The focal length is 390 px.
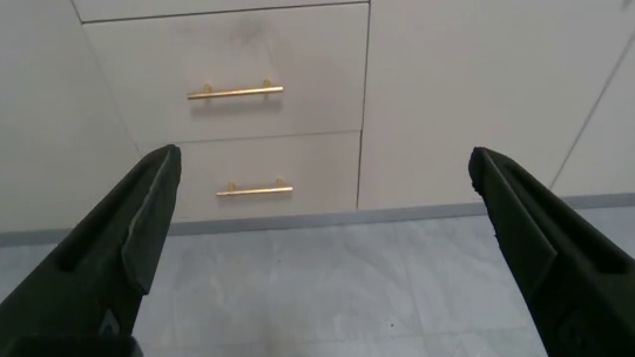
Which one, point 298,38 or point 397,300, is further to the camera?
point 397,300

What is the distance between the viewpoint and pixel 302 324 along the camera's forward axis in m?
0.817

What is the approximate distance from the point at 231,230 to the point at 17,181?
0.480 metres

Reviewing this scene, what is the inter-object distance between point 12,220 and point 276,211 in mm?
631

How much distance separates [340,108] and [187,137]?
30.0cm

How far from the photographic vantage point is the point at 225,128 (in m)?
0.722

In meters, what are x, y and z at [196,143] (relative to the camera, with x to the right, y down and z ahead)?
(-0.238, -0.069, 0.743)

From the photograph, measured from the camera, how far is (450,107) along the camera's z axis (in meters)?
0.730

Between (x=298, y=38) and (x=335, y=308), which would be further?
(x=335, y=308)

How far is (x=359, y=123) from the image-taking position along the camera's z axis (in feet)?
2.420

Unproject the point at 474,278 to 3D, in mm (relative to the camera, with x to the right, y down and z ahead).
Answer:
(347, 221, 870)

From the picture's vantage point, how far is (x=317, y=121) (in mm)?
724

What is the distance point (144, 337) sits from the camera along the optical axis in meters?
0.805

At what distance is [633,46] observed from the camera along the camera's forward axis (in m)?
0.662

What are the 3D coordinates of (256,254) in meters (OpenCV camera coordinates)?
(-0.149, 0.183, 0.931)

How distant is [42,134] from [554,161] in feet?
3.475

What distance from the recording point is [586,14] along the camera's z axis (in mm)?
620

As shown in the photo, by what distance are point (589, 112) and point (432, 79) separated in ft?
1.134

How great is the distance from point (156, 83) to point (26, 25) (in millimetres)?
201

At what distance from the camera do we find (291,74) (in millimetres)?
656
